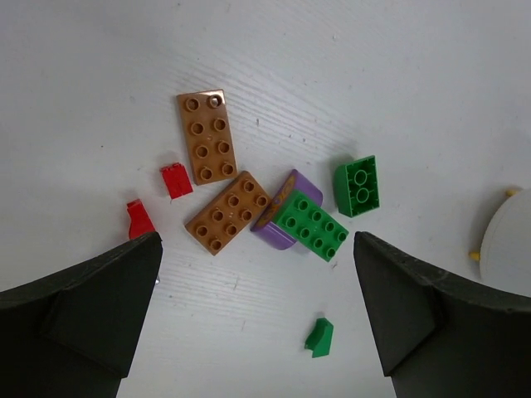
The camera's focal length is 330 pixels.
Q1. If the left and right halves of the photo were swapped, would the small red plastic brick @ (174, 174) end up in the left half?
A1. No.

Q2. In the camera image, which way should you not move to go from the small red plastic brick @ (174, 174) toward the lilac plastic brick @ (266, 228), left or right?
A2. Left.

